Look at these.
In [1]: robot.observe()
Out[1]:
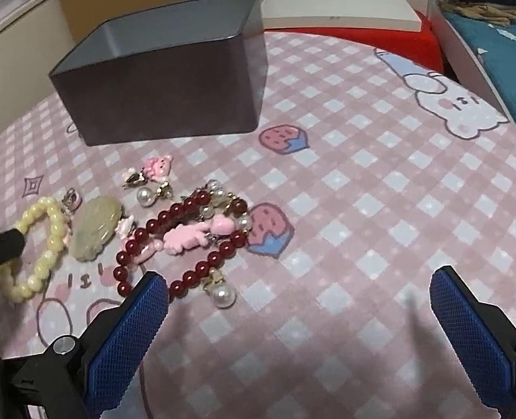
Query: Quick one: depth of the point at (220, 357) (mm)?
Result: About 131 millimeters.
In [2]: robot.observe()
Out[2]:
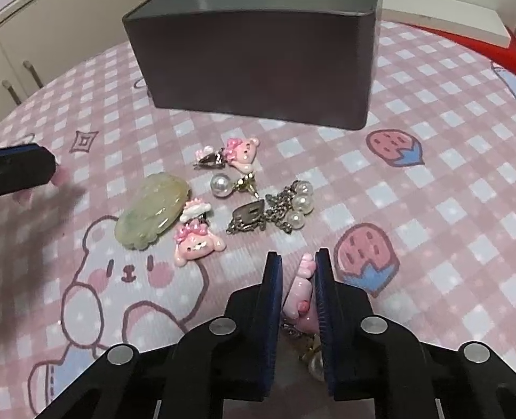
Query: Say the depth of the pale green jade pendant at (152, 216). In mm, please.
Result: About 149 millimeters.
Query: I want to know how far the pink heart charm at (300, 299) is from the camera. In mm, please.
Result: About 117 millimeters.
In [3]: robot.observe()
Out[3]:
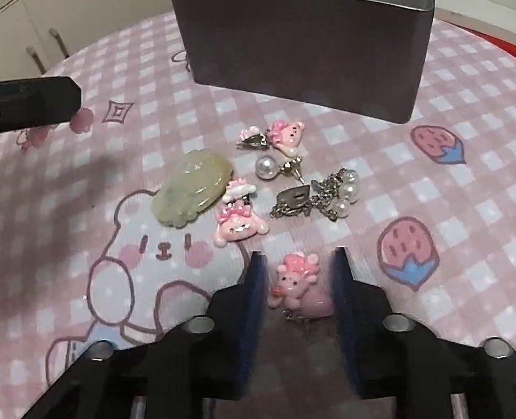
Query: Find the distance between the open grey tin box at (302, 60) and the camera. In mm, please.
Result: About 158 millimeters.
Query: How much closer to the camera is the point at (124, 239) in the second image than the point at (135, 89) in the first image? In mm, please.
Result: 44 millimeters.
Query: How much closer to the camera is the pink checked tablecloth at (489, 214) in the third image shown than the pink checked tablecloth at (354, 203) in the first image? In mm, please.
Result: 41 millimeters.
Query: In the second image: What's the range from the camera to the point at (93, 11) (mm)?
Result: About 676 millimeters.
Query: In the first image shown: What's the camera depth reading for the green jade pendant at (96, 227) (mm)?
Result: About 174 millimeters.
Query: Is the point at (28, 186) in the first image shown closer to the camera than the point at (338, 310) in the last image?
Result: No.
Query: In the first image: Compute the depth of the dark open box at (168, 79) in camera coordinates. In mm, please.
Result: About 183 millimeters.
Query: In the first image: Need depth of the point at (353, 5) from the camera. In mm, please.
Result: About 1105 millimeters.
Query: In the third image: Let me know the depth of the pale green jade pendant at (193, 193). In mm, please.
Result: About 148 millimeters.
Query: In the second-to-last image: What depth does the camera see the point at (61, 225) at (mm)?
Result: About 166 millimeters.
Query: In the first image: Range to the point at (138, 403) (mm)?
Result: About 122 millimeters.
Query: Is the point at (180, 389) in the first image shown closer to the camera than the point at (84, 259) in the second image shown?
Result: Yes.
